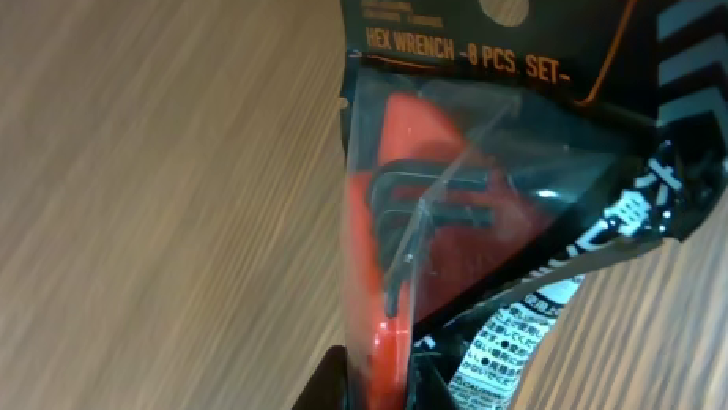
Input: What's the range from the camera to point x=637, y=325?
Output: The camera is 19.3 cm from point x=637, y=325.
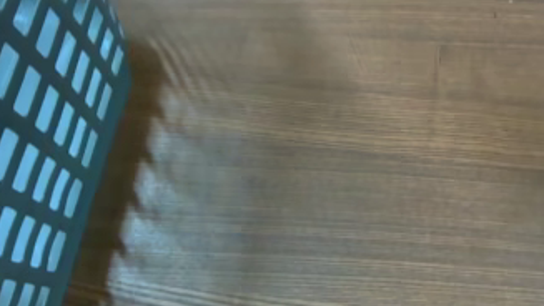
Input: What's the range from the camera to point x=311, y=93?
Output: The camera is 44.1 cm from point x=311, y=93.
